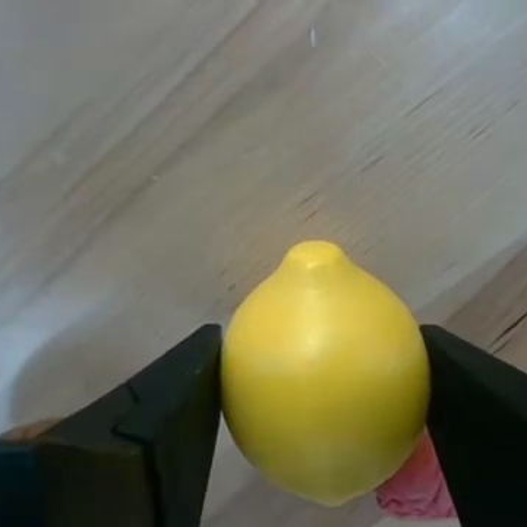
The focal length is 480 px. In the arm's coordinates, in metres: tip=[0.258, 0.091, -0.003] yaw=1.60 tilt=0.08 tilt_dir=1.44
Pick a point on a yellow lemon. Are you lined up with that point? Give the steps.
Yellow lemon: at (324, 372)
Where the gripper would land: (330, 350)
Gap right in the image ≈ -0.005 m
Gap up in the image ≈ 0.009 m (as if seen from straight overhead; perspective puts the point's pixel below the landing spot)
Image right, in the arm's axes = (cos(yaw), sin(yaw)) = (cos(1.60), sin(1.60)) = (-0.029, 1.000)
Image up, in the arm's axes = (-sin(yaw), cos(yaw)) = (-1.000, -0.029)
Move = gap right × image right + gap up × image up = -0.005 × (-0.029, 1.000) + 0.009 × (-1.000, -0.029) = (-0.009, -0.005) m
Target = tip + move = (0.258, 0.091) + (-0.009, -0.005) = (0.249, 0.086) m
Distance to move = √((-0.009)² + (-0.005)²) = 0.010 m
Lined up (within 0.02 m)? 0.010 < 0.02, so yes
